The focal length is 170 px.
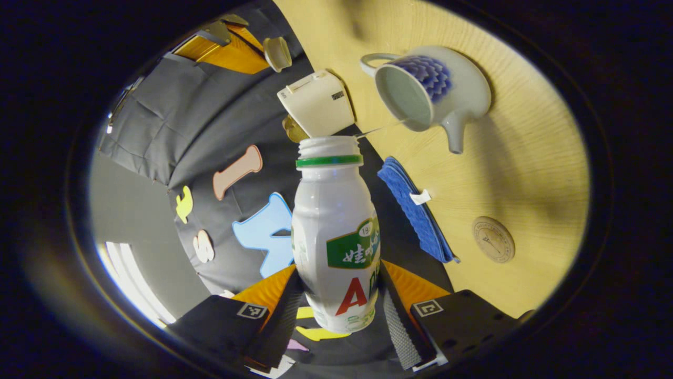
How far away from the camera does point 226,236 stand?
2.085 ft

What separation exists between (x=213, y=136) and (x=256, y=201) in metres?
0.427

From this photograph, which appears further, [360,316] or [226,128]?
[226,128]

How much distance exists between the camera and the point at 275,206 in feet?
1.898

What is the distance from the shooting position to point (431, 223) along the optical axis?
0.359 metres

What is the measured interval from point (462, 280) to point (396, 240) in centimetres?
30.3

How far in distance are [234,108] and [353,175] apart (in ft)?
2.072

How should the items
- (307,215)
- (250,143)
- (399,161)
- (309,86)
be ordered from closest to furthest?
(307,215) < (309,86) < (399,161) < (250,143)

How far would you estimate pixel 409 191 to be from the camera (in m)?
0.390

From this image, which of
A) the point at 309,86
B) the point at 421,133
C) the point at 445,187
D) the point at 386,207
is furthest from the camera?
the point at 386,207

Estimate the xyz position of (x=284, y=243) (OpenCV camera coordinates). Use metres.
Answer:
(-0.194, 0.215, 0.576)

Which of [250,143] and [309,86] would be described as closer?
[309,86]

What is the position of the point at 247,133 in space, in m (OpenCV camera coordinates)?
(-0.388, -0.288, 0.611)

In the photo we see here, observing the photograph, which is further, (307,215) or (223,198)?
(223,198)

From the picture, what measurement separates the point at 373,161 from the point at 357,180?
1.548ft

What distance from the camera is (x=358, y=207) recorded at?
9.1cm

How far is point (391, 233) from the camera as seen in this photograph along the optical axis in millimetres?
521

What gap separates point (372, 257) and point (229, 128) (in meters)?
0.771

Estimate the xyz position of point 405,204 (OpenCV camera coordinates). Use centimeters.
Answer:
(20.0, 3.9, 46.2)

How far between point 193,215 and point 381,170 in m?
1.000

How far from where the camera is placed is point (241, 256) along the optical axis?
0.622m

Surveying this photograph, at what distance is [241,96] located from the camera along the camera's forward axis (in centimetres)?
41.0

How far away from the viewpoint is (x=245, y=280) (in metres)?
0.626
